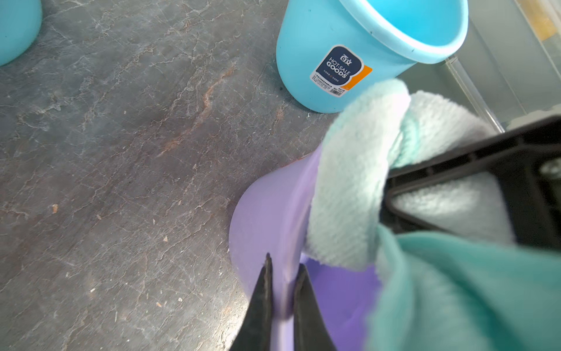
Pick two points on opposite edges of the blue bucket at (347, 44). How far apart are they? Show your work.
True span: about 21.5 cm
Opposite edges: (276, 56), (448, 56)
Span in the image = 448 - 276 = 172 px
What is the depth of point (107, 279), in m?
0.210
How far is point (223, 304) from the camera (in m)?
0.242
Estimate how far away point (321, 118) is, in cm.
35.4
